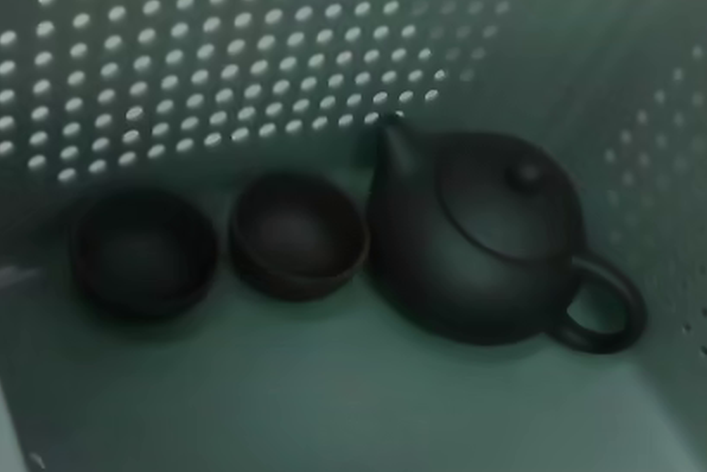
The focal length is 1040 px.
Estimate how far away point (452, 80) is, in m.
0.366
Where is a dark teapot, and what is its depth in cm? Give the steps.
Position in the image: (481, 256)
Edge pixels: (496, 343), (523, 140)
Size in pixels = √((523 − 496)² + (343 − 140)²) = 205 px
Physical size ≈ 7.0 cm
Depth = focal length × physical size / size in pixels = 1040 × 7.0 / 205 = 35.5 cm
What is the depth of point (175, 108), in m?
0.323
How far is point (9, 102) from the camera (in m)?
0.287
